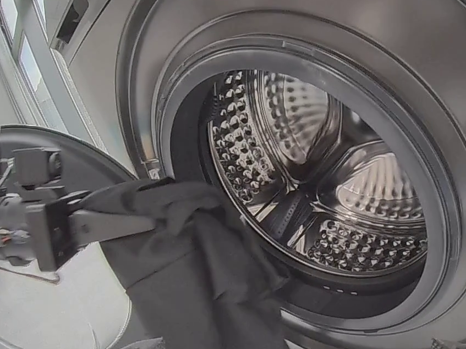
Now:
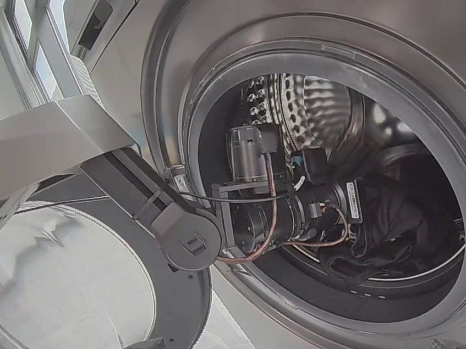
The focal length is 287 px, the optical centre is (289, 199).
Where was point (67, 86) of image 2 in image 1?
[51, 79]
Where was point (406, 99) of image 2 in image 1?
[364, 96]
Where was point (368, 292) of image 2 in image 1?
[340, 288]
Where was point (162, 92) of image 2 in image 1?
[136, 87]
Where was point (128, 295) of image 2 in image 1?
[103, 289]
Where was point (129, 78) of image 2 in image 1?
[105, 72]
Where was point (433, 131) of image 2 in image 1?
[391, 128]
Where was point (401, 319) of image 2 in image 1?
[369, 315]
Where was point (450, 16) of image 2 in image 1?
[407, 12]
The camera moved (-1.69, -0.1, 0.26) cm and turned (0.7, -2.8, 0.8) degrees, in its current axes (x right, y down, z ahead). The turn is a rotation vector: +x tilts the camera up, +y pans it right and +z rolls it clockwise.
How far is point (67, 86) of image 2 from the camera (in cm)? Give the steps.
Match in image 1: (51, 79)
Lens distortion: too large to triangulate
Depth ≈ 194.9 cm
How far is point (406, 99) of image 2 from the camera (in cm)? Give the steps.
Match in image 1: (364, 96)
Lens distortion: too large to triangulate
Depth ≈ 15.3 cm
